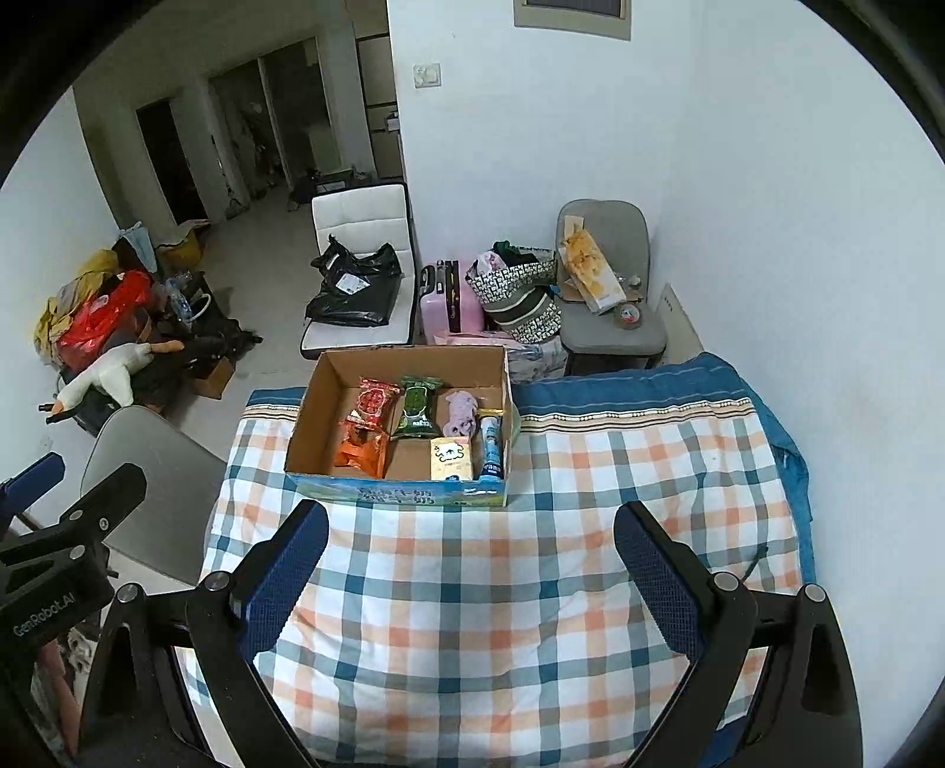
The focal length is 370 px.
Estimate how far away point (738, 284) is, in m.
0.732
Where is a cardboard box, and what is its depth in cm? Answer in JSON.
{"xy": [473, 369], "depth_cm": 64.5}
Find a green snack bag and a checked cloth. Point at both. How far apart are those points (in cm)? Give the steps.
Green snack bag: at (418, 422), depth ≈ 60.3 cm
Checked cloth: at (441, 635), depth ≈ 42.5 cm
Difference in the image plane ≈ 29.0 cm
Depth difference = 60.3 − 42.5 = 17.8 cm
Distance = √(difference in the image plane² + depth difference²) = √(29.0² + 17.8²) = 34.0 cm
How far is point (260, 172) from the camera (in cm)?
355.8
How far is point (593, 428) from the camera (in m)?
0.616
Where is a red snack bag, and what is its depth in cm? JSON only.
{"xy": [375, 398], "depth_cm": 63.8}
